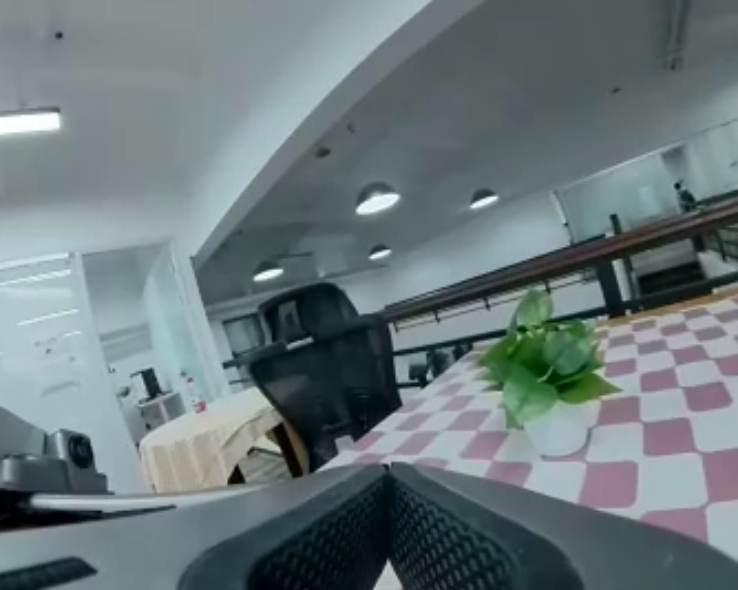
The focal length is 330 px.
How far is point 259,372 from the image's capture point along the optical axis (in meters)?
1.076

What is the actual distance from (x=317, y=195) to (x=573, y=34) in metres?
3.931

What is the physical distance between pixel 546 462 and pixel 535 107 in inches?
197.01

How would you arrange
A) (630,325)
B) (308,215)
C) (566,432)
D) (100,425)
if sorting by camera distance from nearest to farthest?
(566,432)
(630,325)
(100,425)
(308,215)

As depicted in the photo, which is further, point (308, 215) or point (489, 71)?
point (308, 215)

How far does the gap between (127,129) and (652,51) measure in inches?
238.13

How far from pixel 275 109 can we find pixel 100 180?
2.092m

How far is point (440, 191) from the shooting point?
18.039ft

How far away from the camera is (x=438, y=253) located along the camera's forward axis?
6255mm

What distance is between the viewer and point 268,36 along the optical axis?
1.891m

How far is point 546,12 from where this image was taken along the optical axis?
2.303 meters

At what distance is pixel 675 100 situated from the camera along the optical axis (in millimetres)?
3096

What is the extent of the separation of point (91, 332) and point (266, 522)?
3361 millimetres

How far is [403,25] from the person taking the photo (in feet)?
3.969

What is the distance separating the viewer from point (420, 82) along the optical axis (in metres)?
3.142

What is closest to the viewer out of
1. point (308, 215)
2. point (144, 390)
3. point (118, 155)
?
point (118, 155)

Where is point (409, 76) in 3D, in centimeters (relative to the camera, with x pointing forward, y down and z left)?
(301.3, -222.4, -39.0)

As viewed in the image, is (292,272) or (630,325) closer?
(630,325)

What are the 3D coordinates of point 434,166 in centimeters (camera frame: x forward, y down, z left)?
(501.1, -203.7, -101.5)

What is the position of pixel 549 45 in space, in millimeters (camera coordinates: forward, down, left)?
(2753, -2666, -1861)

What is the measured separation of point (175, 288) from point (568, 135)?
5.530 metres

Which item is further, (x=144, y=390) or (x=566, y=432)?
(x=144, y=390)

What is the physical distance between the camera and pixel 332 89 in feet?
5.087
